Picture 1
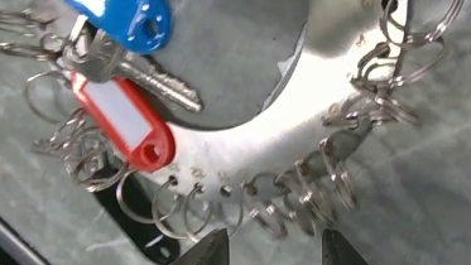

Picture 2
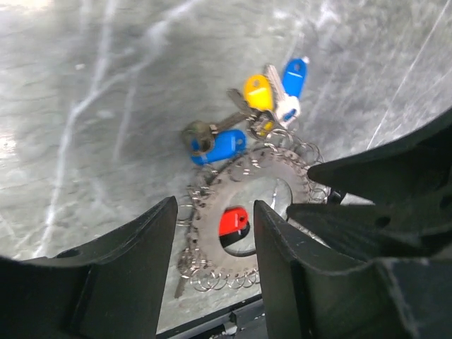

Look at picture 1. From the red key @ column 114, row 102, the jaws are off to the right as seen in the photo.
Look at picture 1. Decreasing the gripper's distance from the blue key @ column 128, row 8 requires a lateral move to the left.
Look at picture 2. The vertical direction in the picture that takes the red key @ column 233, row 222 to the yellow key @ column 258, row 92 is up.
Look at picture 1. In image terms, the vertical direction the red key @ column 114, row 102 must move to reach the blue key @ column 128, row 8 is up.
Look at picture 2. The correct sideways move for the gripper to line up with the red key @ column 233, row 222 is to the right.
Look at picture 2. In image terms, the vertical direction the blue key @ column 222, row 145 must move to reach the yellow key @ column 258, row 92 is up.
